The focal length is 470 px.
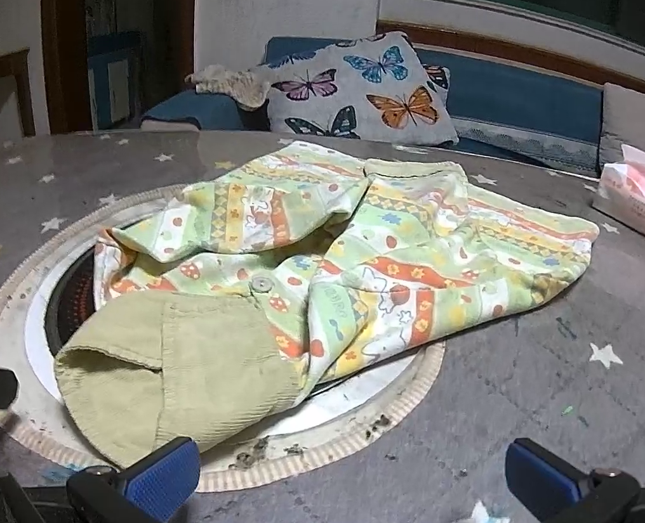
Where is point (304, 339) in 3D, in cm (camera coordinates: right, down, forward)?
(-1.0, 4.2, 25.3)

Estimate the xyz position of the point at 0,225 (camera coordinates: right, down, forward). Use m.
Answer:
(-0.305, -0.046, 0.372)

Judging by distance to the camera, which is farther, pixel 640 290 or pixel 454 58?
pixel 454 58

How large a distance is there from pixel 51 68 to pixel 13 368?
8.069 ft

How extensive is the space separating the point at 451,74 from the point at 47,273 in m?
1.75

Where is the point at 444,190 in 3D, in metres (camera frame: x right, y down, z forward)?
(0.102, -0.062, 0.390)

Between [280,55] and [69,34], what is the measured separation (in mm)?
1267

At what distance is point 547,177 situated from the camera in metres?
0.54

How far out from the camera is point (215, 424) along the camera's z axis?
0.18 meters

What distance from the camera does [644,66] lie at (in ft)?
6.74

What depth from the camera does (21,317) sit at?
0.866ft

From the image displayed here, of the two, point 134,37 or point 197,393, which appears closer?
point 197,393

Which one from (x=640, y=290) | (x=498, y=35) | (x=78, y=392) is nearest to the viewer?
(x=78, y=392)

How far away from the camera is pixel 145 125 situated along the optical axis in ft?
4.13

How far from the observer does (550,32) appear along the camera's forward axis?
2.08 m

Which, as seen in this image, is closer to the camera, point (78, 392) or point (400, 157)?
point (78, 392)

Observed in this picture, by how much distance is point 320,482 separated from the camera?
175mm

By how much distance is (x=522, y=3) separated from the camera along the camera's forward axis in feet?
7.23

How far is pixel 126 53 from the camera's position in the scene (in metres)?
3.08

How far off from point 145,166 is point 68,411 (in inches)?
13.62

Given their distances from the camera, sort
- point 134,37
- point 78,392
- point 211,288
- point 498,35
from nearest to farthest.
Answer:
point 78,392 < point 211,288 < point 498,35 < point 134,37

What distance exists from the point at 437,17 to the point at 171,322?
2377mm

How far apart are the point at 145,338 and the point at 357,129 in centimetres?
135.0
